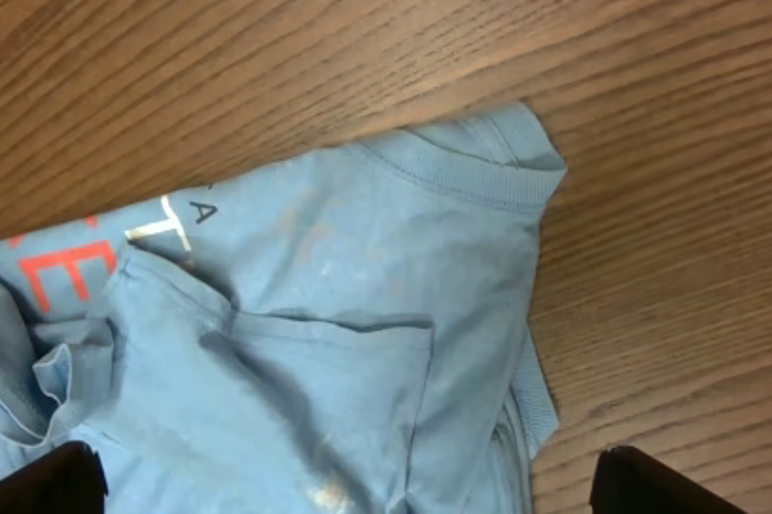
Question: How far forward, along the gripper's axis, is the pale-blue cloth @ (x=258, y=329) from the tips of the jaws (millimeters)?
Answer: 183 millimeters.

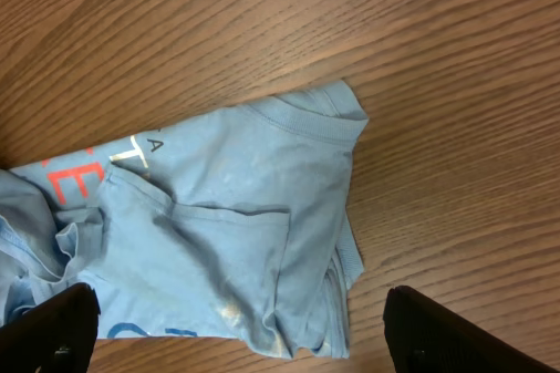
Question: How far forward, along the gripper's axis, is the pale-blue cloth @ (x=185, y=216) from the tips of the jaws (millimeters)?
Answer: 183 millimeters.

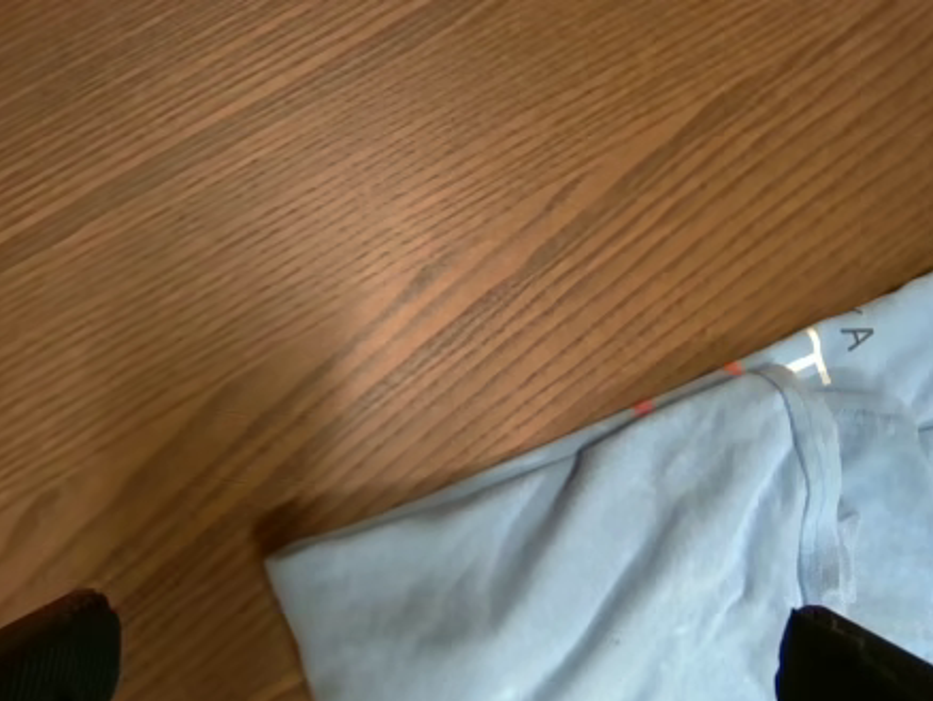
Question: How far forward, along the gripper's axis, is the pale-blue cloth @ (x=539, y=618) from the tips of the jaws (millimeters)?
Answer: 156 millimeters.

